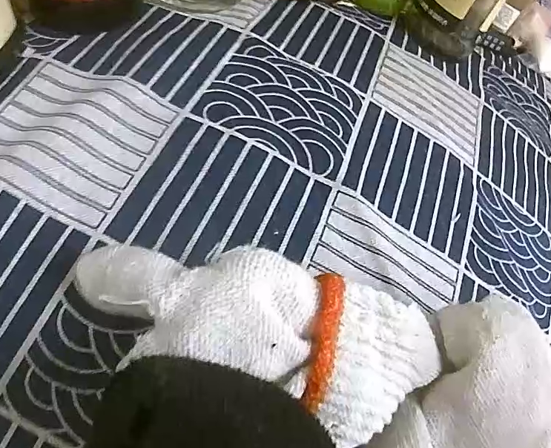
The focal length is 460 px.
- Order the surface at <198, 15> and the surface at <432, 32> by distance to the camera: which is closest?
- The surface at <198, 15>
- checking depth order, the surface at <283, 433> or the surface at <37, 133> nearer the camera?
- The surface at <283, 433>
- Give an estimate of the distance between the surface at <37, 133> and the surface at <388, 174>.
- Roughly 16 centimeters
- How distant is the surface at <224, 387> from the surface at <222, 357>?
- Roughly 3 centimeters
- Compare the depth of the surface at <222, 357> and the surface at <224, 387>. Which is farther?
- The surface at <222, 357>
- Depth reading at the surface at <388, 174>?
- Roughly 23 centimeters
